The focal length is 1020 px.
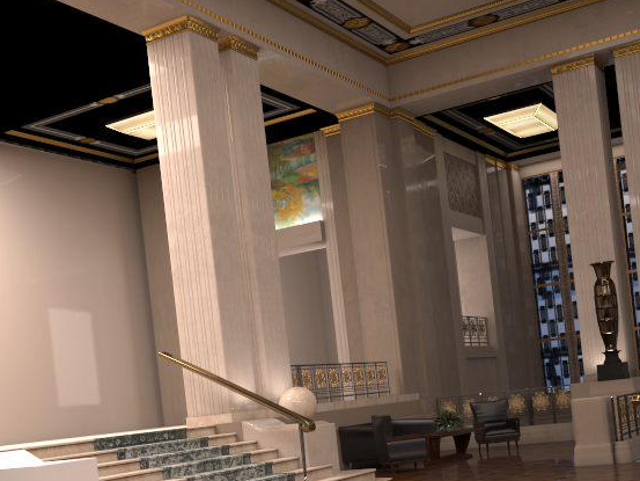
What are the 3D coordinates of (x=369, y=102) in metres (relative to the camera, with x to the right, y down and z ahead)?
(0.87, -2.41, 19.08)

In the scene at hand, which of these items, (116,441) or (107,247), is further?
(107,247)

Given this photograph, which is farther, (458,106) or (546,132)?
(546,132)

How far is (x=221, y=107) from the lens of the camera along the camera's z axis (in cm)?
1447

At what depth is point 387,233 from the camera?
1877 cm

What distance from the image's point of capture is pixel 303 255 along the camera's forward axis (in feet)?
91.5

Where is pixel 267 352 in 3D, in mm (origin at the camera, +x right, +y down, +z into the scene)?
(-731, 1573, 14388)

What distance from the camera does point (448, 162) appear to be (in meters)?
22.4

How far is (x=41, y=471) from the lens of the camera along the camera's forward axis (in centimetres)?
851

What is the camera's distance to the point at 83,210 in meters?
20.2

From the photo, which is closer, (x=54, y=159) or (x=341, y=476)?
(x=341, y=476)

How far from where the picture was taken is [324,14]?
675 inches

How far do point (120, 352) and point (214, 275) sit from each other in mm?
7442

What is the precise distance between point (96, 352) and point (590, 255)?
30.5 ft

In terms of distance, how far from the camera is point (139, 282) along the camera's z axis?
21293 millimetres

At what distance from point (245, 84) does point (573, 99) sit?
20.0 ft

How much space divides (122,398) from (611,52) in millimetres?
10870

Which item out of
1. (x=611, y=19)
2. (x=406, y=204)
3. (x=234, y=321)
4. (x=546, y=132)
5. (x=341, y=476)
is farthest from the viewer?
(x=546, y=132)

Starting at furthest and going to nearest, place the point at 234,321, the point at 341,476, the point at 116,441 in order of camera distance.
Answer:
the point at 234,321 → the point at 341,476 → the point at 116,441

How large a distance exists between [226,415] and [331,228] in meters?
7.47

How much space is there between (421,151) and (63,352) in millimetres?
8012

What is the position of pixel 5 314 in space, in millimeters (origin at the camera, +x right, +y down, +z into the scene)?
(-5541, 1265, 17704)

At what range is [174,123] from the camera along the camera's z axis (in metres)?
14.1
